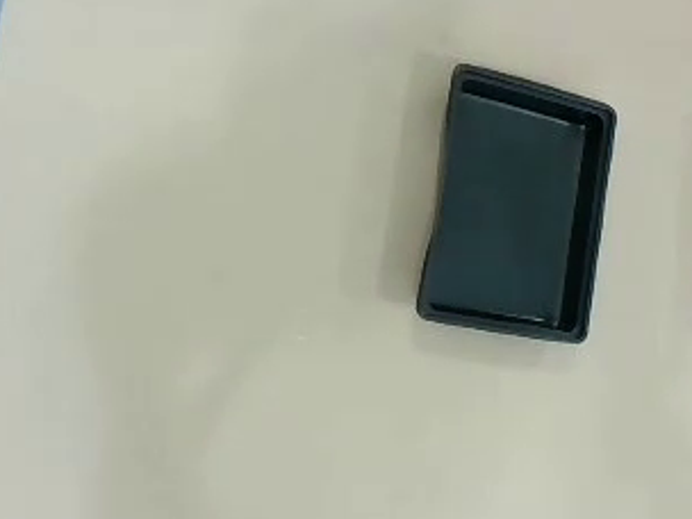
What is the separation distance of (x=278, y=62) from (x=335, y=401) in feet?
0.810

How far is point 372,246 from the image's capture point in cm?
59.4

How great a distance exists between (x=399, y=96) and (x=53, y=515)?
1.281ft

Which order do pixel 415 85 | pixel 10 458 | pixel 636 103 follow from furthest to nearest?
pixel 636 103 → pixel 415 85 → pixel 10 458

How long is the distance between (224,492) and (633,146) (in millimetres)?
427

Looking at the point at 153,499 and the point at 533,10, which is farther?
the point at 533,10

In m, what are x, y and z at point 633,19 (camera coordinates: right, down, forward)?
(0.244, -0.211, 0.659)

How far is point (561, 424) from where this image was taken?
2.053 feet

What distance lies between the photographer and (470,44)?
61.8cm

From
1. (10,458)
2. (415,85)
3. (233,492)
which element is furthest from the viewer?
(415,85)

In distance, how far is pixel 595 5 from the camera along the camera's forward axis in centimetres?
64.9

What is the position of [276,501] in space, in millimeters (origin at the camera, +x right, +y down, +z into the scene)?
(-52, 172, 568)

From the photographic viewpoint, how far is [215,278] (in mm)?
564

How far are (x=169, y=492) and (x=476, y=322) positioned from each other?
250 mm

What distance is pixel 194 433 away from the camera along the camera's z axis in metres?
0.557

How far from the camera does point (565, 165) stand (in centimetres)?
63.3

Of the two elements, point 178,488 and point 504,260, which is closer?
point 178,488

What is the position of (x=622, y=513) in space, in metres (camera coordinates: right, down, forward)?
(0.230, 0.212, 0.639)

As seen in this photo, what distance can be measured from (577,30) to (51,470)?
20.77 inches

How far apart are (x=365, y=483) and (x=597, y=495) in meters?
0.201

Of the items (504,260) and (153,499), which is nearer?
(153,499)

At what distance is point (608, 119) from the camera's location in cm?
61.2

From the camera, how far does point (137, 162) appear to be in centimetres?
55.4
